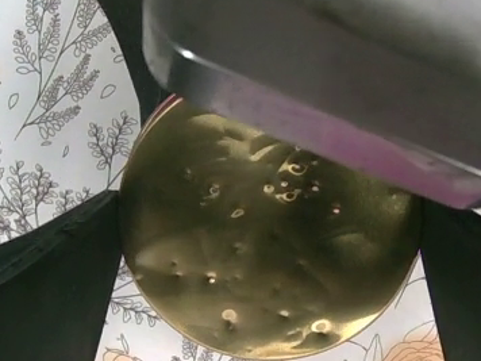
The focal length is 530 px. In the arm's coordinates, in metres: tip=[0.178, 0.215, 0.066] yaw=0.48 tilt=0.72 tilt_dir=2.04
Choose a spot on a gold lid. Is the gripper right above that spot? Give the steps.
Gold lid: at (265, 249)
Spot straight below the gripper: (271, 202)
Offset right in the image ≈ -0.001 m
Offset up in the image ≈ -0.010 m
Image right, in the arm's axes = (cos(yaw), sin(yaw)) = (cos(0.48), sin(0.48)) = (0.887, 0.462)
Image up, in the arm's axes = (-sin(yaw), cos(yaw)) = (-0.462, 0.887)
Move = offset right * image right + offset up * image up = -0.001 * (0.887, 0.462) + (-0.010) * (-0.462, 0.887) = (0.004, -0.009) m
Goal = tip + move = (0.178, 0.215) + (0.004, -0.009) = (0.182, 0.206) m
Length of the move = sqrt(0.004^2 + (-0.009)^2) = 0.010 m
Lined up (within 0.02 m)? 0.010 < 0.02, so yes
